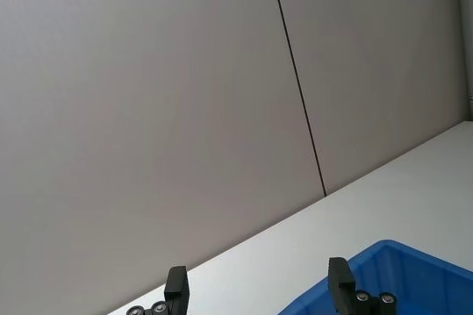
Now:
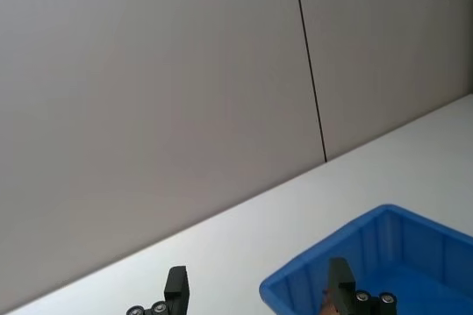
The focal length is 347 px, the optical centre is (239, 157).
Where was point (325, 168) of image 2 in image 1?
[324, 202]
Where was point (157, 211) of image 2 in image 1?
[157, 254]
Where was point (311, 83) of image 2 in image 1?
[305, 120]
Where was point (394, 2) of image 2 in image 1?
[380, 39]
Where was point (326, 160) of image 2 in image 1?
[325, 193]
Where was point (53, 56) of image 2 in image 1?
[54, 108]
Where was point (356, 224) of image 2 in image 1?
[355, 262]
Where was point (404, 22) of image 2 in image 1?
[392, 57]
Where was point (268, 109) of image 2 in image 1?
[264, 147]
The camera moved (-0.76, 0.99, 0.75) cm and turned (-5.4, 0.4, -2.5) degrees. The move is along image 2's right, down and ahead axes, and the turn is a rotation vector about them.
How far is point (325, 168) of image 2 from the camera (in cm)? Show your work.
In image 1: (324, 202)
Lens distortion: small
With the camera's turn undone = (324, 202) rotated by (5.4, -0.4, 2.5) degrees = (319, 173)
Parallax in x = 319 − 325 = -6 px, too small to triangulate
Depth by eye ≈ 62.5 cm
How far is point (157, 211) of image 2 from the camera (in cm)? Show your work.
In image 1: (157, 254)
Lens distortion: small
With the camera's turn undone = (157, 254) rotated by (5.4, -0.4, 2.5) degrees = (153, 216)
Parallax in y = 216 − 211 = 5 px, too small to triangulate
Depth by eye ≈ 52.7 cm
